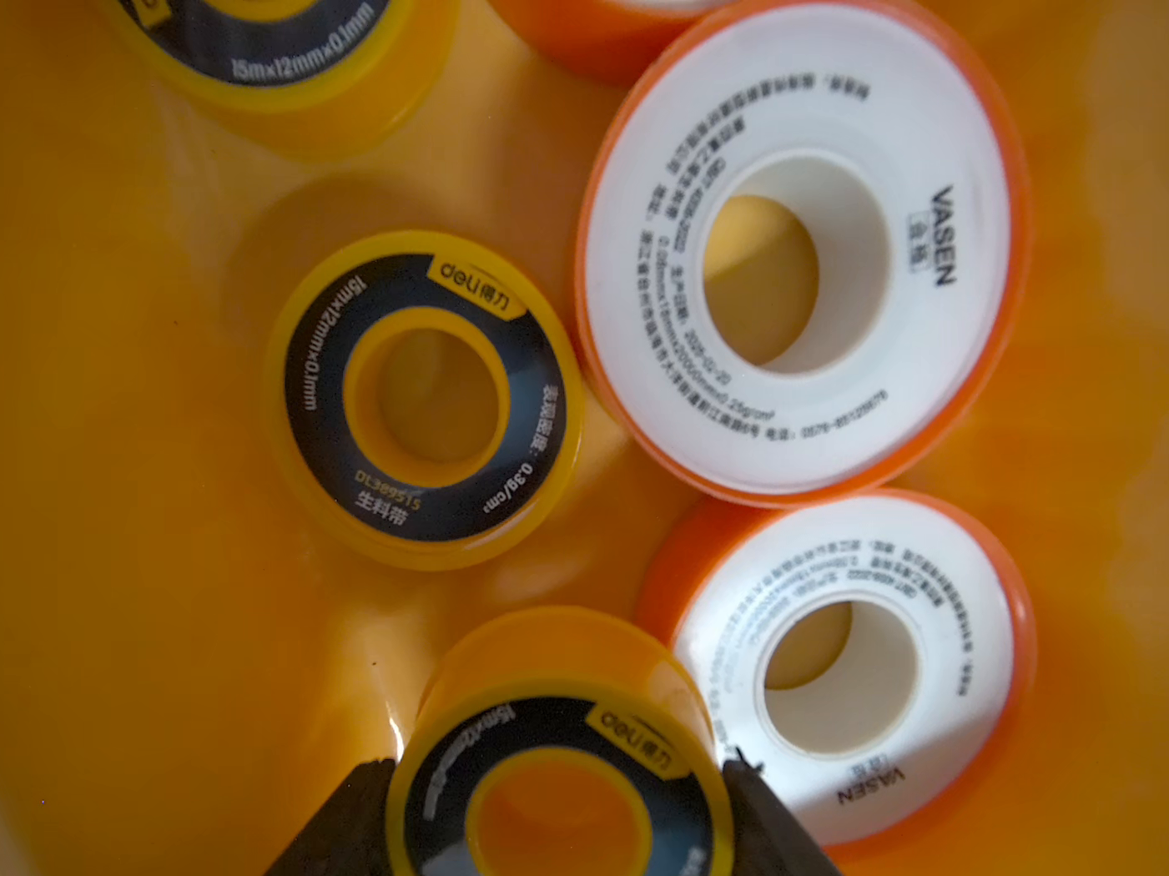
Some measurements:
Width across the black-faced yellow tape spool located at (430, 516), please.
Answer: 5.1 centimetres
